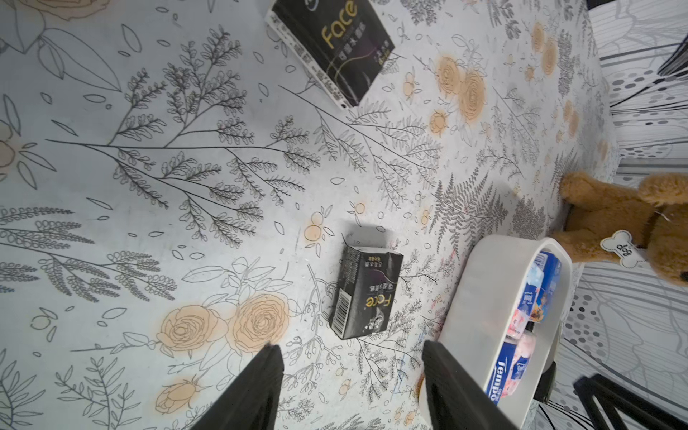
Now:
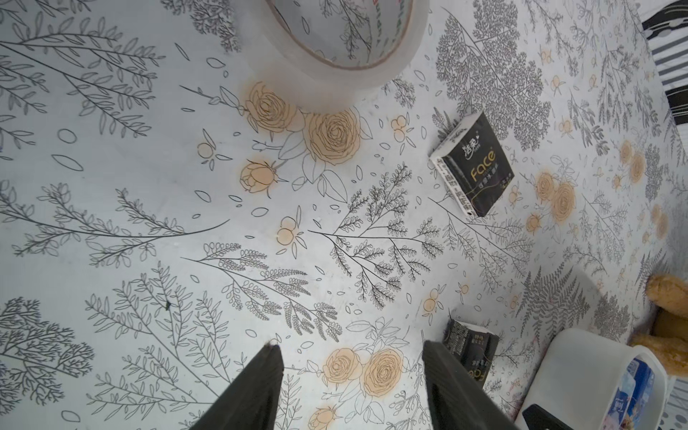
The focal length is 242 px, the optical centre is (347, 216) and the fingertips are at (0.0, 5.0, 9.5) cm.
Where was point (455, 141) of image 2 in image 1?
out of view
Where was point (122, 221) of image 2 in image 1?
out of view
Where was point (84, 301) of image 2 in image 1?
out of view
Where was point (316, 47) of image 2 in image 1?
out of view
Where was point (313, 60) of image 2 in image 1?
out of view
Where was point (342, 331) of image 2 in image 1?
[176, 285]
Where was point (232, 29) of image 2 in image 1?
out of view
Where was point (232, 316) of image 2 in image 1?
out of view
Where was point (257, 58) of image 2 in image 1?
out of view
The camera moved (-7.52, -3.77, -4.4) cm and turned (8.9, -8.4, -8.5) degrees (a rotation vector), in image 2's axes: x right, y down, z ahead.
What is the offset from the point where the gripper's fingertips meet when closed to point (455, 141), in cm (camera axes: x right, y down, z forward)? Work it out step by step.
In image 1: out of view, so can't triangulate
Depth by eye ~ 17.8 cm
Right of the camera ~ 7.9 cm
Down from the camera ~ -5.1 cm
Offset = (right, down, depth) - fingertips = (7.9, -5.1, 17.8) - (0.0, 5.0, 9.5) = (7.9, -10.1, 8.3) cm
Would closing now pinch that exact spot? no
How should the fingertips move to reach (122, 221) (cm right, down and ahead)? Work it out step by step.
In image 1: out of view, so can't triangulate
Depth by eye ~ 12.4 cm
Right of the camera = (x - centre x) * depth / focal length = (122 - 347) * 12.4 / 242 = -11.5 cm
Down from the camera = (y - centre y) * depth / focal length = (221 - 216) * 12.4 / 242 = 0.3 cm
Offset = (right, down, depth) - fingertips = (-11.5, 0.3, 12.4) - (0.0, 5.0, 9.5) = (-11.5, -4.7, 2.9) cm
Would closing now pinch that exact spot? no
